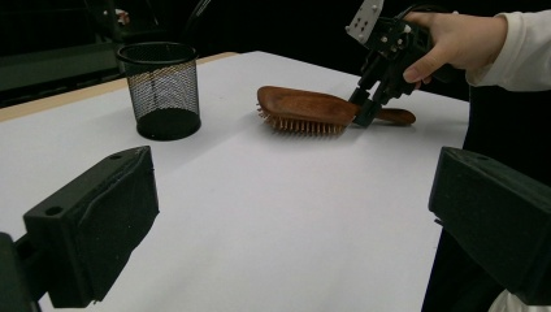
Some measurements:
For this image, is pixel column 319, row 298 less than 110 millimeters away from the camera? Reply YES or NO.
NO
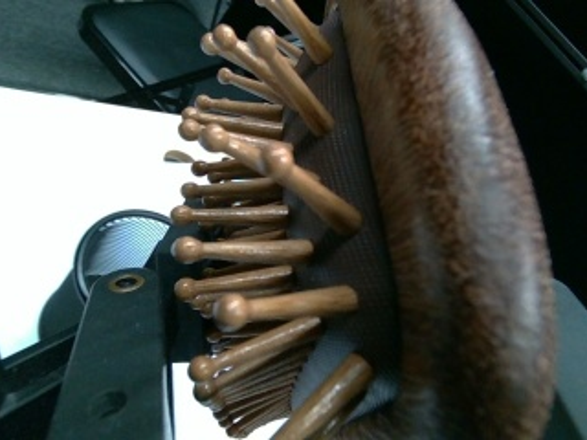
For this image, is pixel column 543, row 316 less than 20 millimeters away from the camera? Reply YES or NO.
NO
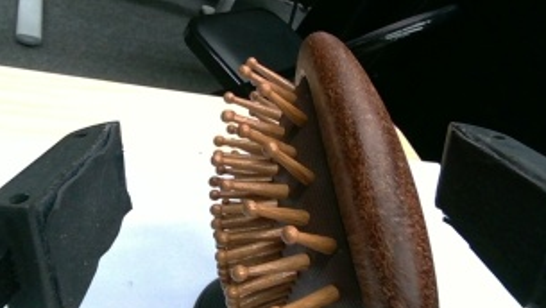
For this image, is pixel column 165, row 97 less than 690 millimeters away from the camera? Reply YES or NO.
YES
